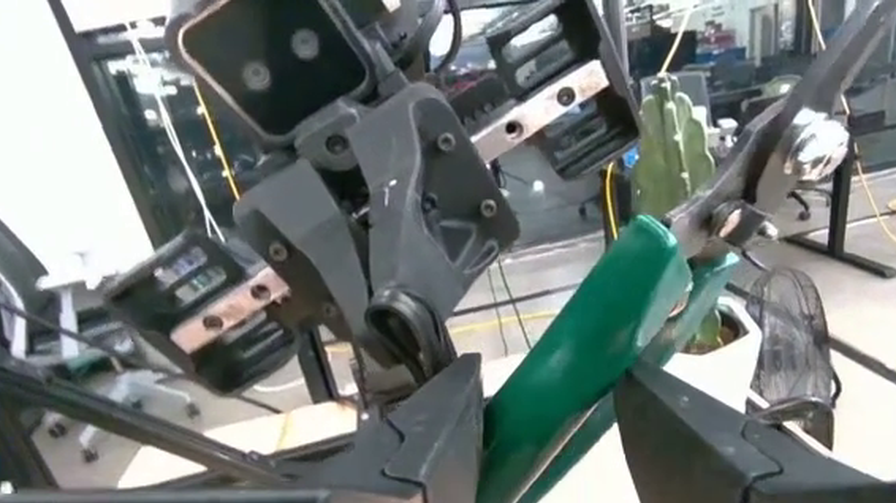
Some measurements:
how about the green-handled pruner located at (626, 301), up or down from the tool axis in the gripper cam?
Answer:
Up.
The green-handled pruner located at (626, 301) is to the right of the end effector, true? True or false?
Answer:
True.
please estimate depth for the green-handled pruner located at (626, 301)
Round it. Say it as you would aloud.
Answer:
Nine centimetres.
